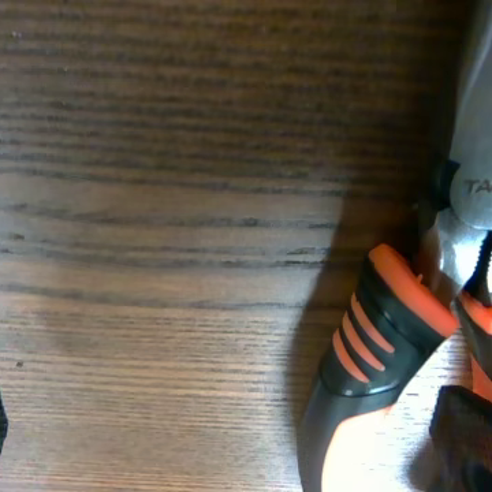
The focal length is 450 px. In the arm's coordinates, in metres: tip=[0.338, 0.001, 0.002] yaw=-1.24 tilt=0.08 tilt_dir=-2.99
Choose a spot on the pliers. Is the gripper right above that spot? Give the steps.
Pliers: pixel (487, 282)
Going straight down, the gripper lands at: (217, 364)
Offset right in the picture ≈ 0.046 m
Offset up in the picture ≈ 0.034 m
Picture right, in the arm's axes = (cos(yaw), sin(yaw)) = (cos(-1.24), sin(-1.24)) = (0.325, -0.946)
Picture up, in the arm's axes = (-sin(yaw), cos(yaw)) = (0.946, 0.325)
Move = offset right × picture right + offset up × picture up = 0.046 × (0.325, -0.946) + 0.034 × (0.946, 0.325) = (0.047, -0.032) m
New position = tip + move = (0.338, 0.001) + (0.047, -0.032) = (0.385, -0.031) m
Distance to move = √(0.047² + (-0.032)²) = 0.057 m
Lined up (within 0.02 m)? 0.057 ≥ 0.02, so no
